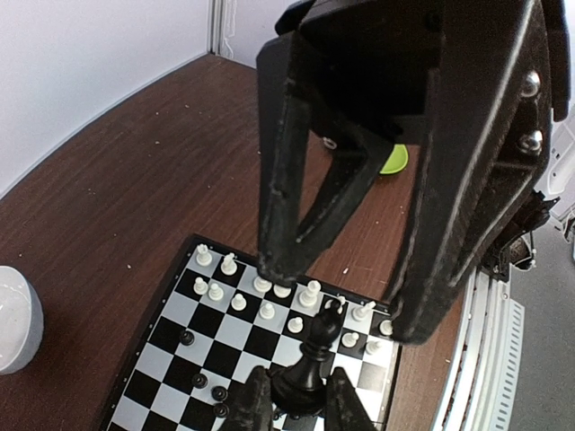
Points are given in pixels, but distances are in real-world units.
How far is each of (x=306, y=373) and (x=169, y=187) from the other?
0.386 m

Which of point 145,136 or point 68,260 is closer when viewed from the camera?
point 68,260

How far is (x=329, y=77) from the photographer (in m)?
0.095

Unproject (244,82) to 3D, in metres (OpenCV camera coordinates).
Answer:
(-0.111, -0.309, 0.604)

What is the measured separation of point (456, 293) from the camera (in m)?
0.064

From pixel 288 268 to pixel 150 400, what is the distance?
25.7 cm

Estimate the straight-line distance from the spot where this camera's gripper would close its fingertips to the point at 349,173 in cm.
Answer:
7.7

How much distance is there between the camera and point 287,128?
85 mm

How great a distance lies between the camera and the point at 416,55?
2.95 inches

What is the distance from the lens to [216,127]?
499mm

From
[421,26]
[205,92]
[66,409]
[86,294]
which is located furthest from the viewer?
[205,92]

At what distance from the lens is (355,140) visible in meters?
0.109

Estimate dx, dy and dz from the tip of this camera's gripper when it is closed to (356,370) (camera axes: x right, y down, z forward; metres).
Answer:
(0.064, 0.104, 0.204)

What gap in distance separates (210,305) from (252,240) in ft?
0.353

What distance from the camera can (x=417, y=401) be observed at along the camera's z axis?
0.978 feet

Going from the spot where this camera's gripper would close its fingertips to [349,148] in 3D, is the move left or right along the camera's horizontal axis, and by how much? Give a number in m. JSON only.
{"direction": "right", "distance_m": 0.020}

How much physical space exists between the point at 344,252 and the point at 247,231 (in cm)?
13.1

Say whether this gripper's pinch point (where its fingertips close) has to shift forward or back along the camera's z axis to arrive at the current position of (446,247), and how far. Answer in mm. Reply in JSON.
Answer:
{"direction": "back", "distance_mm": 42}

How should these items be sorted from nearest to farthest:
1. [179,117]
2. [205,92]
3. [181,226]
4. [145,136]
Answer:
[181,226] → [145,136] → [179,117] → [205,92]

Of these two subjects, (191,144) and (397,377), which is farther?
(191,144)

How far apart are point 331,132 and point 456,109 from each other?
64 mm

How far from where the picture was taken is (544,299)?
41.5 centimetres

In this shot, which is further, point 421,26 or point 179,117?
point 179,117

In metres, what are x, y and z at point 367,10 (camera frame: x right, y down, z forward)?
(0.019, -0.058, 0.066)

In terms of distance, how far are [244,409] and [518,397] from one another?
45.9cm

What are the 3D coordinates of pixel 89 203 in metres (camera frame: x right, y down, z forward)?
(-0.296, -0.030, 0.366)

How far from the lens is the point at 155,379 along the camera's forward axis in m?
0.253
